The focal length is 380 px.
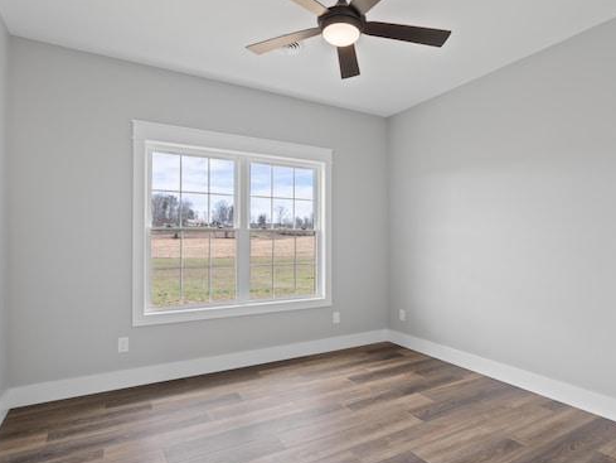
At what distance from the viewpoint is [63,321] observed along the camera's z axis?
10.5ft

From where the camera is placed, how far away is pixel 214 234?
3.89 metres

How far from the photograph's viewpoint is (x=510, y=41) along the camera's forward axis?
300 cm

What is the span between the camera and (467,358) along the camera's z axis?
369 centimetres

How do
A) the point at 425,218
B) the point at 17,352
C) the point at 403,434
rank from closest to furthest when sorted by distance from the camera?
the point at 403,434, the point at 17,352, the point at 425,218

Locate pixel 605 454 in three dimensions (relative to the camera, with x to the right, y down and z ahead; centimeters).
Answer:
(179, 134, 214)

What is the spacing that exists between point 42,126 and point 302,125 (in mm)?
2360

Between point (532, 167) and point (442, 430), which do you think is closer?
point (442, 430)

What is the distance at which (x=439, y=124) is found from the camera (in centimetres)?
414

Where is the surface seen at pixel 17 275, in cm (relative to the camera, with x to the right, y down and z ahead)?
(-223, 35, 307)

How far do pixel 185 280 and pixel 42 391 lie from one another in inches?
53.9

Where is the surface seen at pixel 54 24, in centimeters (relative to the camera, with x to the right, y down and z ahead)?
(-184, -150, 296)

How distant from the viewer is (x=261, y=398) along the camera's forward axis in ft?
10.1

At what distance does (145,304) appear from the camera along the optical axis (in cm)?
353

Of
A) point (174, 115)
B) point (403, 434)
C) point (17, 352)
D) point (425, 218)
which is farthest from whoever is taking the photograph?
point (425, 218)

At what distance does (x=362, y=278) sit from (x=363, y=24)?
3.01 m

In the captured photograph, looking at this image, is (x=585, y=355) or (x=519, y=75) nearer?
(x=585, y=355)

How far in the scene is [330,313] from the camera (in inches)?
173

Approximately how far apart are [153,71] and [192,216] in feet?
4.39

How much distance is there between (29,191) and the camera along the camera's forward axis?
3.13 m

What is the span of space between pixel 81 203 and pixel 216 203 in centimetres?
114

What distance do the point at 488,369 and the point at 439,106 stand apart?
2753 millimetres

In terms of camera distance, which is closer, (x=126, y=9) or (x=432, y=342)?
(x=126, y=9)
